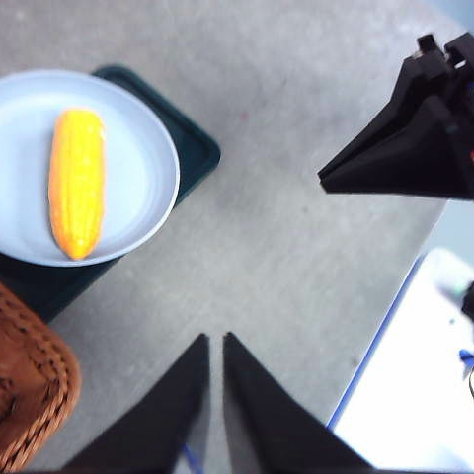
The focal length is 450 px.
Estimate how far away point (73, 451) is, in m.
0.329
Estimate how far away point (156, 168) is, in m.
0.450
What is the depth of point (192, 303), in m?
0.406
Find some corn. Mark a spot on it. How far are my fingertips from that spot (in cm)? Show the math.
Where the fingertips would meet: at (220, 345), depth ≈ 12.3 cm
Corn: at (78, 160), depth ≈ 40.3 cm
Ahead = object depth − fingertip depth = 40.3 − 12.3 = 28.0 cm
Right of the fingertips ≈ -12.5 cm
Down from the fingertips ≈ -9.9 cm
Straight-line distance = √(ahead² + right² + down²) = √(28.0² + (-12.5)² + (-9.9)²) = 32.2 cm
